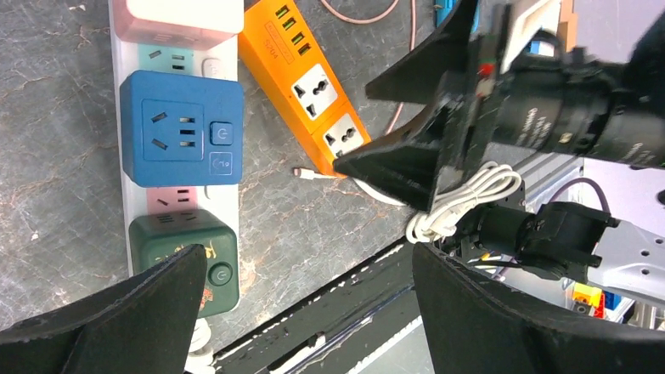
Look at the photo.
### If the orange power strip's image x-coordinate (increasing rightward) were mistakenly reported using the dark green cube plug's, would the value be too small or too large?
too small

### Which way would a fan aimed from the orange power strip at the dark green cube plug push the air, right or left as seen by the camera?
left

